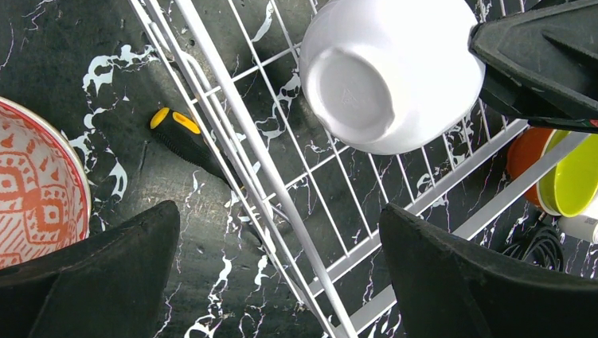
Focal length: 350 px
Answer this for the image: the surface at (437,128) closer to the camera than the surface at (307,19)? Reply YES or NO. YES
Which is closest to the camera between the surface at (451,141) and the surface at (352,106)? the surface at (352,106)
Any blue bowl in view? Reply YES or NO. NO
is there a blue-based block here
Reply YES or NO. NO
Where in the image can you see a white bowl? (386,61)
